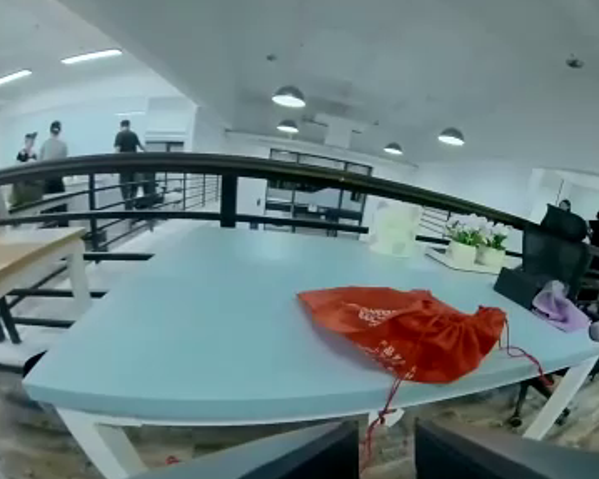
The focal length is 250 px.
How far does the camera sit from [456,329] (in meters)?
0.21

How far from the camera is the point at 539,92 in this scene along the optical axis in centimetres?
249.0

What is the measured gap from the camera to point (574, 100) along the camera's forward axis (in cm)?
203.4

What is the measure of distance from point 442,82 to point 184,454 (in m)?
5.34

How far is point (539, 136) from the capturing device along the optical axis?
9.689 feet

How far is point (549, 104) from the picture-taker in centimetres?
247.6

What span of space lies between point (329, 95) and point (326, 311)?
5945mm

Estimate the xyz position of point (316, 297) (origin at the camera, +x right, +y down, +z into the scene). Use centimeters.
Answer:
(2.4, 9.1, 39.5)

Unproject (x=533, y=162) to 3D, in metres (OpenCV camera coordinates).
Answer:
(3.786, -1.583, 3.143)

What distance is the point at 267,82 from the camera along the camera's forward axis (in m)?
4.92

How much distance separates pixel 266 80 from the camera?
486.6 centimetres

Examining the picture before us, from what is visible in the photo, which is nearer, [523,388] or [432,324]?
[432,324]

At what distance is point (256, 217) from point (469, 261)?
33.96 inches

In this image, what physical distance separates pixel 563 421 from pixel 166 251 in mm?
1969

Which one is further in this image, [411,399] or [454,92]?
[454,92]

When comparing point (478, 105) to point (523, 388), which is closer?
point (523, 388)

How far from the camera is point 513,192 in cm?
380.1

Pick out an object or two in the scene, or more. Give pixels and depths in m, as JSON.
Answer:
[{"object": "pale blue worktop", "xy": [181, 347], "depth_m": 0.293}]
